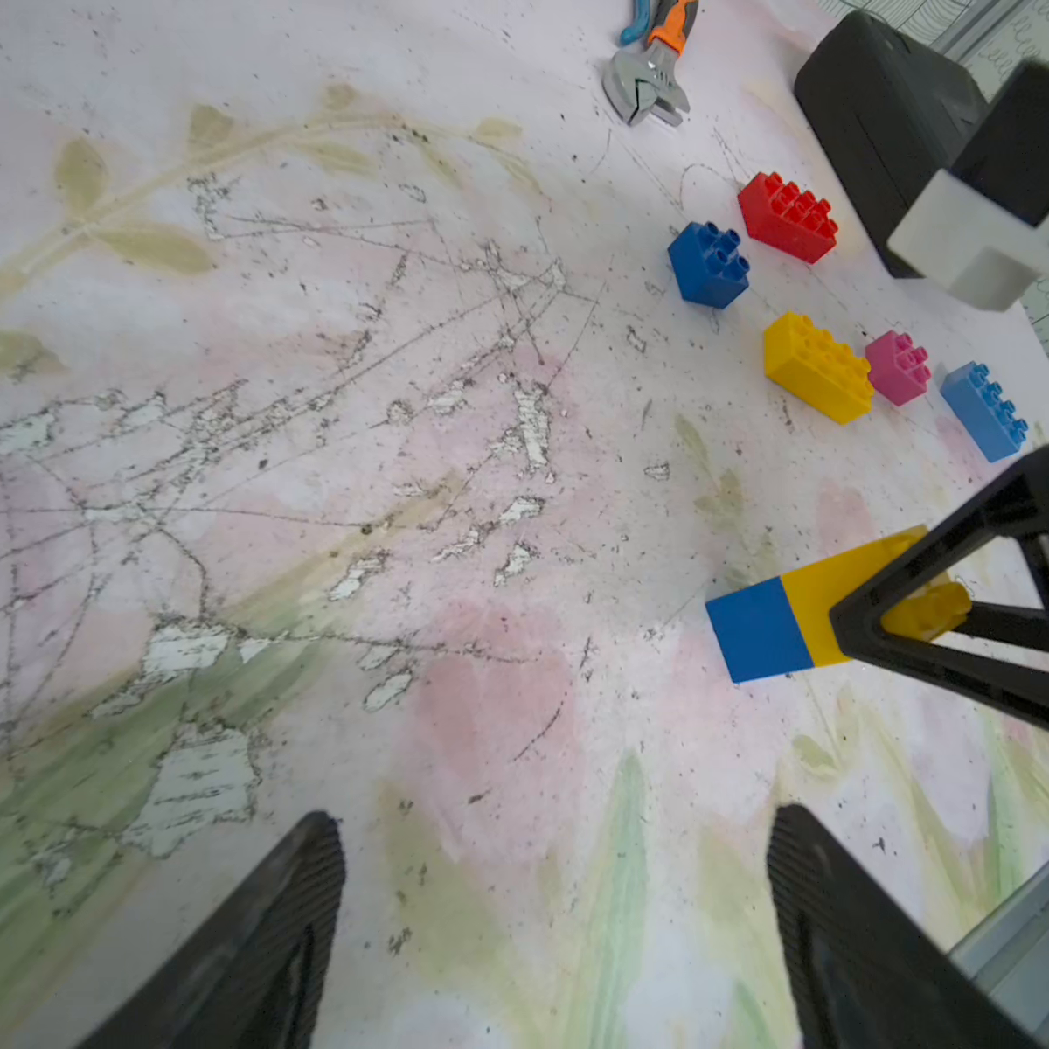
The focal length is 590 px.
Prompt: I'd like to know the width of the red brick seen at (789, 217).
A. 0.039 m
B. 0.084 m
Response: A

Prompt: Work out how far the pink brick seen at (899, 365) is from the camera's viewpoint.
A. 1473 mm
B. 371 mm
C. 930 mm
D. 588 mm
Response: B

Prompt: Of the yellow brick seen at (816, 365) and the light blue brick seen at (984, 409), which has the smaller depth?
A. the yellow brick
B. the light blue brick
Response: A

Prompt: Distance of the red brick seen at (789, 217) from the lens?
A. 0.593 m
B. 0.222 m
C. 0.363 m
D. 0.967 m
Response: C

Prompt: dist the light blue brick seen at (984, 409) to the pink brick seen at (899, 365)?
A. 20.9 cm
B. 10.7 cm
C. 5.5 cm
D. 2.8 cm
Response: B

